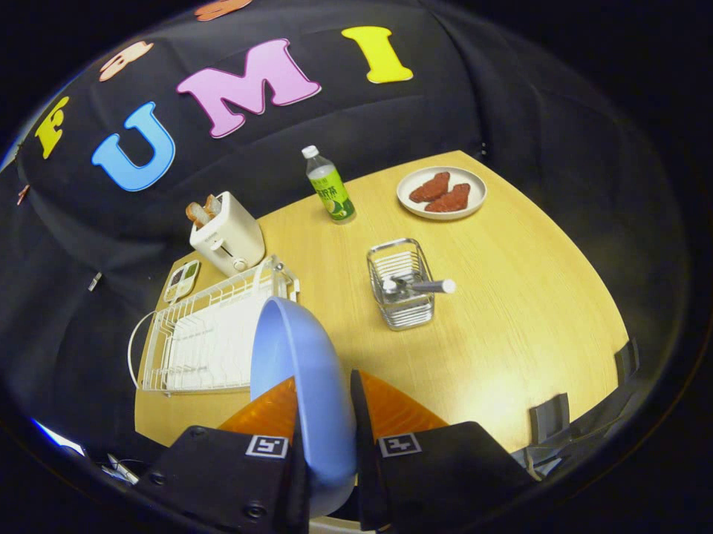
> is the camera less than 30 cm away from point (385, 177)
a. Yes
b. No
b. No
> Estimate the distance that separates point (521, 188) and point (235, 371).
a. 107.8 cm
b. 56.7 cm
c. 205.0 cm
a. 107.8 cm
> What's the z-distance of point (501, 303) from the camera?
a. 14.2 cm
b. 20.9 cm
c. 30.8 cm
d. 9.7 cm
c. 30.8 cm
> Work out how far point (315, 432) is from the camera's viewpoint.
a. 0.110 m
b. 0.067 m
b. 0.067 m
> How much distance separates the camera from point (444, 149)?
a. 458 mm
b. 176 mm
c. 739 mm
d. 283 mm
c. 739 mm
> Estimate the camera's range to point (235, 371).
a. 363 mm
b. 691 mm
a. 363 mm
